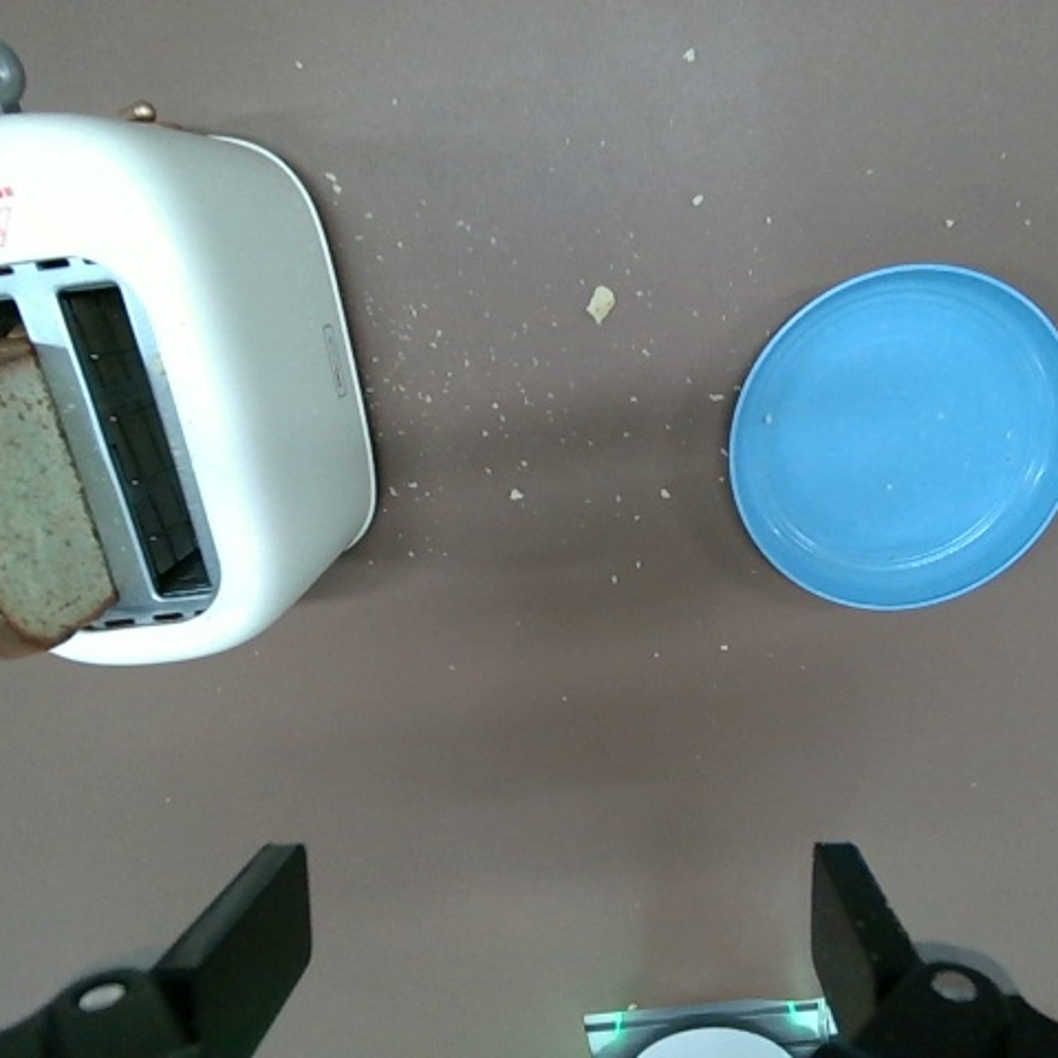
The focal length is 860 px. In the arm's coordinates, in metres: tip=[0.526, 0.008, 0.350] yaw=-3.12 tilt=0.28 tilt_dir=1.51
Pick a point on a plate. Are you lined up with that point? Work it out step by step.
Plate: at (907, 435)
Going straight down, the gripper lands at: (612, 422)
Error right in the image ≈ 0.171 m
Error up in the image ≈ -0.010 m
Image right, in the arm's axes = (cos(yaw), sin(yaw)) = (cos(-3.12), sin(-3.12)) = (-1.000, -0.022)
Image up, in the arm's axes = (-sin(yaw), cos(yaw)) = (0.022, -1.000)
Move = error right × image right + error up × image up = 0.171 × (-1.000, -0.022) + (-0.010) × (0.022, -1.000) = (-0.171, 0.006) m
New position = tip + move = (0.526, 0.008) + (-0.171, 0.006) = (0.355, 0.014) m
Length of the move = √((-0.171)² + 0.006²) = 0.171 m
Lined up (within 0.02 m)? 0.171 ≥ 0.02, so no
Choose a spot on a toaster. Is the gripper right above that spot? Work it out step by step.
Toaster: at (157, 254)
Going straight down, the gripper lands at: (612, 422)
Error right in the image ≈ -0.163 m
Error up in the image ≈ 0.105 m
Image right, in the arm's axes = (cos(yaw), sin(yaw)) = (cos(-3.12), sin(-3.12)) = (-1.000, -0.022)
Image up, in the arm's axes = (-sin(yaw), cos(yaw)) = (0.022, -1.000)
Move = error right × image right + error up × image up = -0.163 × (-1.000, -0.022) + 0.105 × (0.022, -1.000) = (0.165, -0.101) m
New position = tip + move = (0.526, 0.008) + (0.165, -0.101) = (0.691, -0.093) m
Length of the move = √(0.165² + (-0.101)²) = 0.193 m
Lined up (within 0.02 m)? 0.193 ≥ 0.02, so no
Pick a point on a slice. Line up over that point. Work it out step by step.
Slice: at (5, 556)
Going straight down, the gripper lands at: (612, 422)
Error right in the image ≈ -0.210 m
Error up in the image ≈ 0.007 m, after correcting for the viewing angle (in raw pixels, the point is below the landing spot)
Image right, in the arm's axes = (cos(yaw), sin(yaw)) = (cos(-3.12), sin(-3.12)) = (-1.000, -0.022)
Image up, in the arm's axes = (-sin(yaw), cos(yaw)) = (0.022, -1.000)
Move = error right × image right + error up × image up = -0.210 × (-1.000, -0.022) + 0.007 × (0.022, -1.000) = (0.210, -0.002) m
New position = tip + move = (0.526, 0.008) + (0.210, -0.002) = (0.736, 0.006) m
Length of the move = √(0.210² + (-0.002)²) = 0.210 m
Already lined up (within 0.02 m)? 0.210 ≥ 0.02, so no
